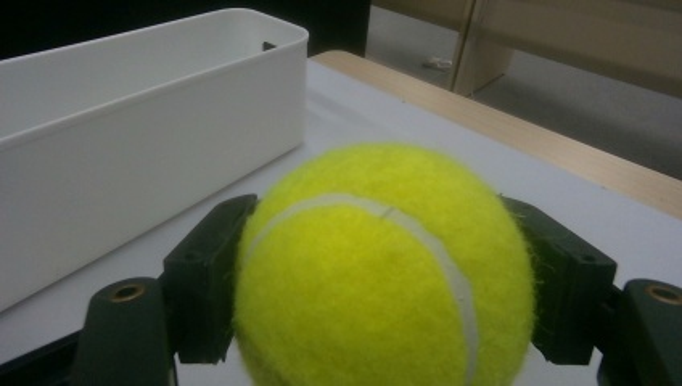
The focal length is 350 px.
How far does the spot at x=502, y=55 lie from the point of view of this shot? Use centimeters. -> 189.4 centimeters.
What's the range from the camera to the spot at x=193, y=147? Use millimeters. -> 225 millimeters.
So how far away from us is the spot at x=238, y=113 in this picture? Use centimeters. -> 23.8 centimeters.
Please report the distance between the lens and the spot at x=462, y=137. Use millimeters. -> 331 millimeters.
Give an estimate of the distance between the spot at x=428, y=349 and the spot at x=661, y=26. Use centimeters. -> 154.4 centimeters.
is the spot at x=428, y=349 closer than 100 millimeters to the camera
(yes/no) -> Yes.
